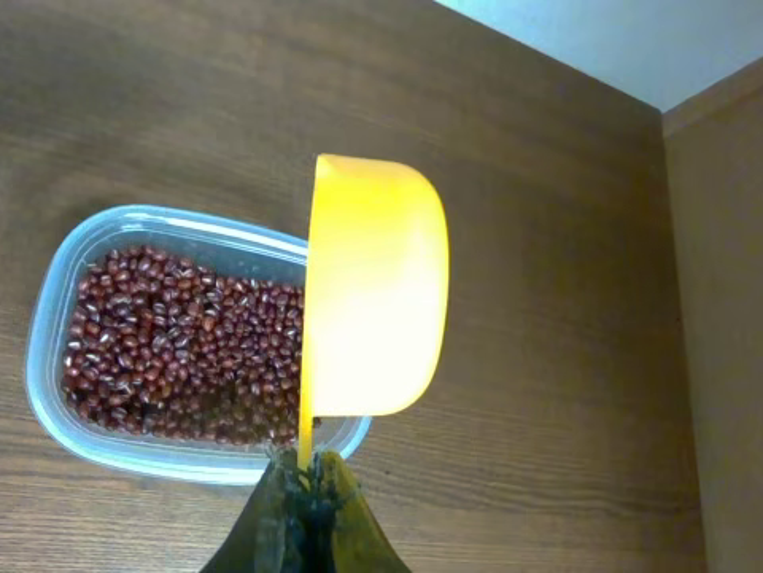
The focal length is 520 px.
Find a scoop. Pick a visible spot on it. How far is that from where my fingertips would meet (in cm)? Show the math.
Where the fingertips would meet: pixel (312, 475), depth ≈ 9.5 cm
Scoop: pixel (375, 285), depth ≈ 10.0 cm
Ahead = object depth - fingertip depth = 10.0 - 9.5 = 0.5 cm
Right of the fingertips ≈ 1.2 cm
Down from the fingertips ≈ -3.5 cm
Straight-line distance = √(ahead² + right² + down²) = √(0.5² + 1.2² + (-3.5)²) = 3.7 cm
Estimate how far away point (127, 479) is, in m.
0.277
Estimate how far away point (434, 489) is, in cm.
34.9
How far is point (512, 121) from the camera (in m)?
0.468
